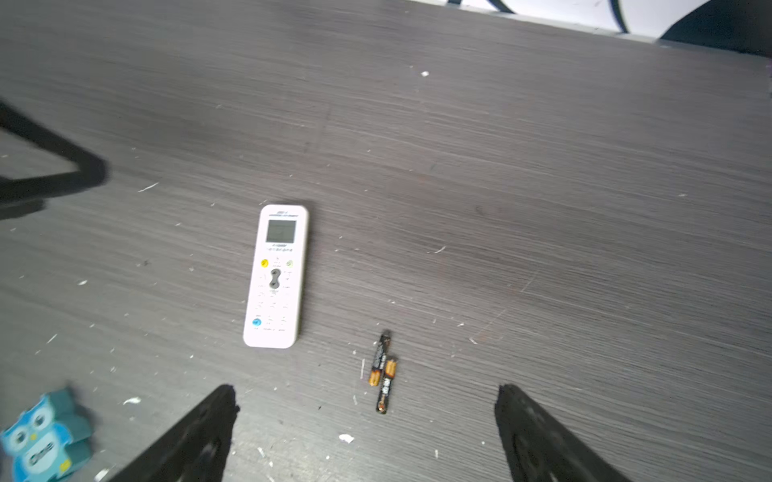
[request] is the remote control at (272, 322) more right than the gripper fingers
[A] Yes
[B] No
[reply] B
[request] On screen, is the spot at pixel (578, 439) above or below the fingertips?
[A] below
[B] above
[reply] A
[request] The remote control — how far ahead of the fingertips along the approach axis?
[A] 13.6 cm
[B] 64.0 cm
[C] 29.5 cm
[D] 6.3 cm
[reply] A
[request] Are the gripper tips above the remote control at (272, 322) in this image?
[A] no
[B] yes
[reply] A
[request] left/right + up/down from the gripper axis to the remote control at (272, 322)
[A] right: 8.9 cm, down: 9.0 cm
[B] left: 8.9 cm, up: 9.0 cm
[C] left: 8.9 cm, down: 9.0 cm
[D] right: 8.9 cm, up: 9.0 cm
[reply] C
